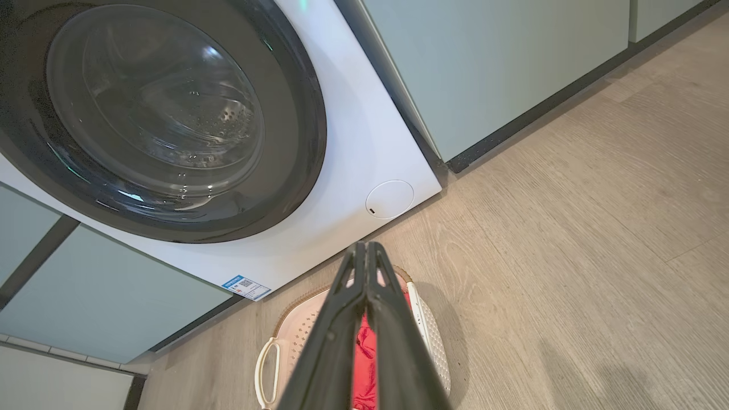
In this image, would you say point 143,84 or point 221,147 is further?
point 221,147

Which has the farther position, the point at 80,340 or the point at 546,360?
the point at 80,340

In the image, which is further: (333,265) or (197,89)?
(333,265)

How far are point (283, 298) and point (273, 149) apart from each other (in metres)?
0.476

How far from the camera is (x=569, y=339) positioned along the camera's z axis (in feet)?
1.303

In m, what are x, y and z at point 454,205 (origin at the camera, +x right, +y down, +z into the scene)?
(0.213, 0.006, 0.651)

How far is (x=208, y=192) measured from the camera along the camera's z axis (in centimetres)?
54.1

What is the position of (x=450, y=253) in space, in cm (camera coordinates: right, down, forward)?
(18.4, 10.5, 58.7)

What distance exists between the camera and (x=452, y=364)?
463 mm

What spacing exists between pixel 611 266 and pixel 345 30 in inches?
21.24

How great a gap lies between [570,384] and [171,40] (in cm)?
72.9

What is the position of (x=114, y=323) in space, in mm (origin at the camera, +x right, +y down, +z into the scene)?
(-692, 338, 757)

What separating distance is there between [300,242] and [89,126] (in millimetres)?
438

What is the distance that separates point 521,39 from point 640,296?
0.449 m

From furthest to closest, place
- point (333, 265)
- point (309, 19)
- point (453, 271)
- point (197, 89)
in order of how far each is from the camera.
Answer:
point (333, 265) → point (453, 271) → point (197, 89) → point (309, 19)

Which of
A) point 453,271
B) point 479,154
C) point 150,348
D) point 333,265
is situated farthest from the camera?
point 150,348

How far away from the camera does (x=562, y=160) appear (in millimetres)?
566

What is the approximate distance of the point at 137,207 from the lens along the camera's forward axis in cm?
51.4

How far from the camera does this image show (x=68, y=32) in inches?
13.73

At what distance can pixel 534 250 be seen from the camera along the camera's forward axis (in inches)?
19.53

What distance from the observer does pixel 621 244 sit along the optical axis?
0.425m

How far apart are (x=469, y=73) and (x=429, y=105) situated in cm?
8.7

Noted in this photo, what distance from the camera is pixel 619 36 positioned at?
0.517m
